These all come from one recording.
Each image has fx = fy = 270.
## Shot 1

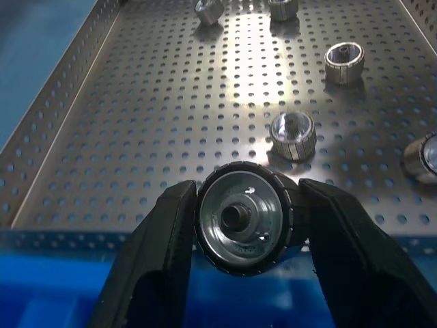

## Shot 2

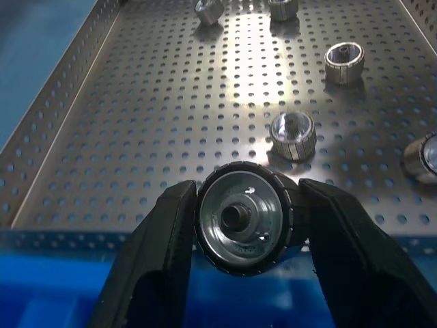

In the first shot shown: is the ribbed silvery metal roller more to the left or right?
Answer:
Right.
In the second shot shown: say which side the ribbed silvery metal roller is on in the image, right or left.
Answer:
Right.
